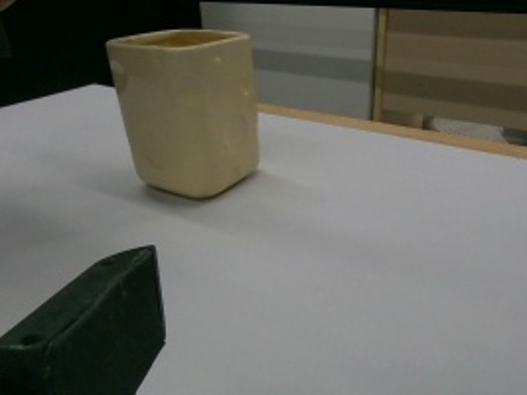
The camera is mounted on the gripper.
[request] Quick check: the cream square cup wider than 0.07 m? (Y/N)
[reply] Y
[request] I'd like the distance from the camera to the cream square cup. Report lengths in m. Tell me briefly.
[reply] From the viewpoint of this photo, the cream square cup is 0.285 m away.
